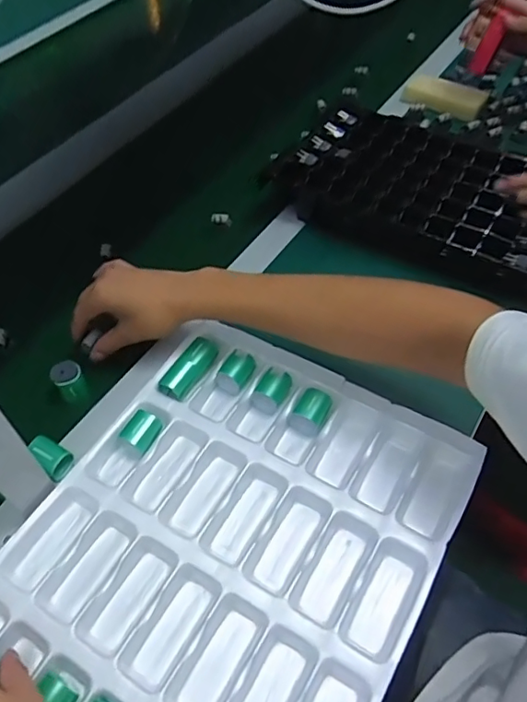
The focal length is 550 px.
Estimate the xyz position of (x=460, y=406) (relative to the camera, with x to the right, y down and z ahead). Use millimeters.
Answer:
(187, 54, 530)

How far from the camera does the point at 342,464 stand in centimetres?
52.3

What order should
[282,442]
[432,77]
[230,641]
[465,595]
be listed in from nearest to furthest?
[230,641]
[282,442]
[465,595]
[432,77]

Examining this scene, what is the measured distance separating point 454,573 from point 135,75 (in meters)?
1.996

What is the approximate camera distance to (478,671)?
1.680 feet

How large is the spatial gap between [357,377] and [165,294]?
0.208 meters

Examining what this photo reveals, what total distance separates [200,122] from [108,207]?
0.781 ft

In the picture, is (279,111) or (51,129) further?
(51,129)

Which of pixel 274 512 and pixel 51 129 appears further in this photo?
pixel 51 129

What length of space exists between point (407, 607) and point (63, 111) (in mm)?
2306

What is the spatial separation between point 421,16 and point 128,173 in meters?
0.573

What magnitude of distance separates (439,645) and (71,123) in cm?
232.4

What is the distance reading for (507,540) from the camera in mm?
1164

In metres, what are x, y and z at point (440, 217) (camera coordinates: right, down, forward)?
(0.208, -0.156, 0.660)

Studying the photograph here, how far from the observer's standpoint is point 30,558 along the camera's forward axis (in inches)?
17.87

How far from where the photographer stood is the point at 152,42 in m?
1.863

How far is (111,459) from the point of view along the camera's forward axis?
517 mm

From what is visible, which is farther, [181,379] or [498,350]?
[181,379]

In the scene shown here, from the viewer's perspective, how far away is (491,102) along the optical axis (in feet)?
2.841

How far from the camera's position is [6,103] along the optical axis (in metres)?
2.115

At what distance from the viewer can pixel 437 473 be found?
51.6 centimetres

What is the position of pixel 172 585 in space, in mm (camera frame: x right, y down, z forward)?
(-75, 194, 440)

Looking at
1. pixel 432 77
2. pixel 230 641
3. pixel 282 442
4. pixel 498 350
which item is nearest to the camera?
pixel 498 350
